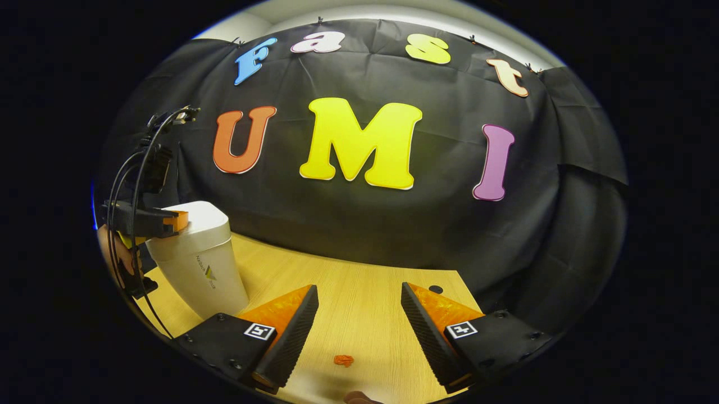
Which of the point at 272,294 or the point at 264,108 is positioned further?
the point at 264,108

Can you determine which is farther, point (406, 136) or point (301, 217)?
point (301, 217)

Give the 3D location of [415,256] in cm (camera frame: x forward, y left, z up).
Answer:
(61.5, -20.3, -20.5)

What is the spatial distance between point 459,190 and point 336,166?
393 millimetres

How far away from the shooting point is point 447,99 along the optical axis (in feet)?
1.455

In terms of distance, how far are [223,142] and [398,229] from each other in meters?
0.809

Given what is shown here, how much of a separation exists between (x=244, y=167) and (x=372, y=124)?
0.497 metres

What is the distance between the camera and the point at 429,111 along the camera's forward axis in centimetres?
46.2

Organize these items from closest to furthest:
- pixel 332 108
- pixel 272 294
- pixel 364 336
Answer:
pixel 364 336 → pixel 272 294 → pixel 332 108

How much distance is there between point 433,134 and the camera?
1.561 feet

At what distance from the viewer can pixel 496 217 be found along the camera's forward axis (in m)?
0.509

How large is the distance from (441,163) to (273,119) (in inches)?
23.33

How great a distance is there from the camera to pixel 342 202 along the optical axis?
559mm

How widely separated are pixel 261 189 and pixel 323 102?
1.337 feet

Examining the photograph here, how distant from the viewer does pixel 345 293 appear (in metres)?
0.480

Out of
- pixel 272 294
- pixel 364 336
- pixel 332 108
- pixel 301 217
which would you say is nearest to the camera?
pixel 364 336

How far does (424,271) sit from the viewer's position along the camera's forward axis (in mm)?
629

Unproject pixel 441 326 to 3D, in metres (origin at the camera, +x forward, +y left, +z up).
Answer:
(0.072, -0.046, -0.077)

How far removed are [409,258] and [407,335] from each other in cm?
33.6

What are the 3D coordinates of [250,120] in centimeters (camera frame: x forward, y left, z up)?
(51.6, 42.5, 38.1)

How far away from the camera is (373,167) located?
519mm

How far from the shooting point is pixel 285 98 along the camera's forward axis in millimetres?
493
